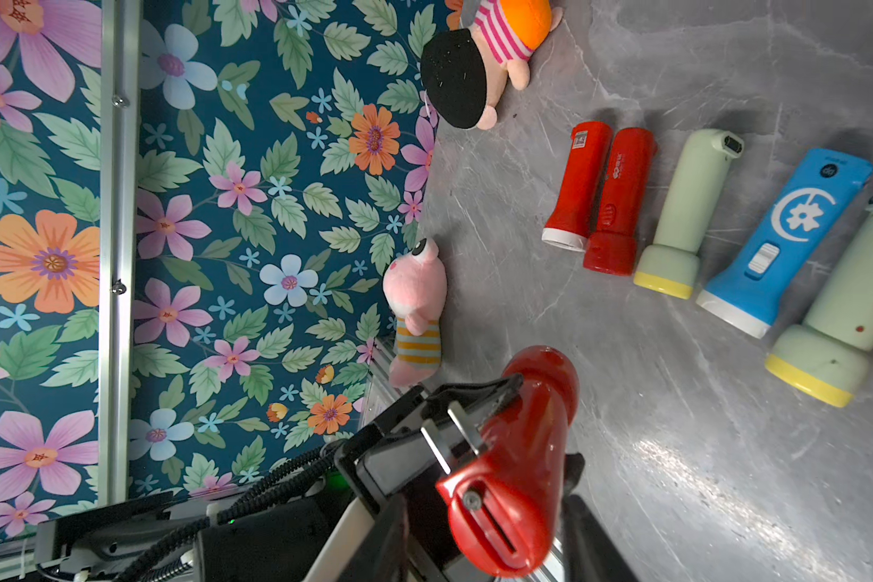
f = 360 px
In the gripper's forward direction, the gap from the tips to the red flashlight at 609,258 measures 0.24 m.
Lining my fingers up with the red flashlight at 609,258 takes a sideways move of 0.12 m right.
